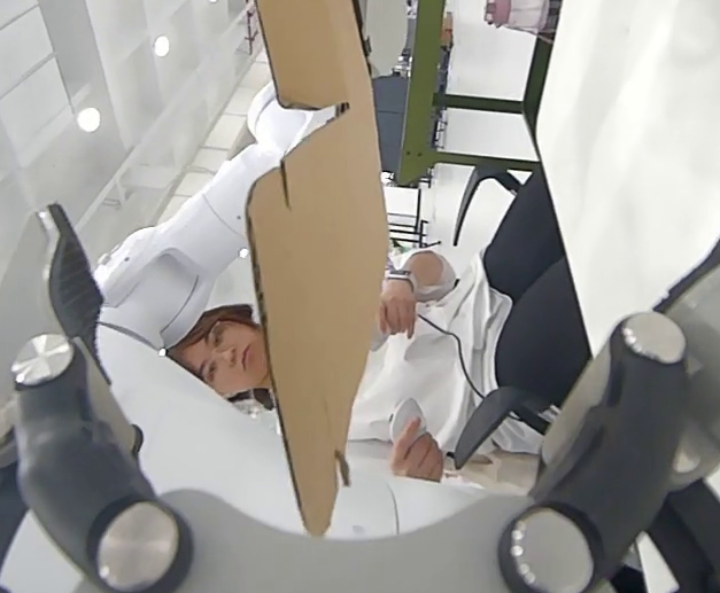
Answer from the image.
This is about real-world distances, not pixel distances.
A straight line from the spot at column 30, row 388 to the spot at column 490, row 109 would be 121.6 cm long.
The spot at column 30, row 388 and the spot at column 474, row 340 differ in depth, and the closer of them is the spot at column 30, row 388.
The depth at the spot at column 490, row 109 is 116.6 cm.
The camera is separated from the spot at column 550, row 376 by 82.5 cm.
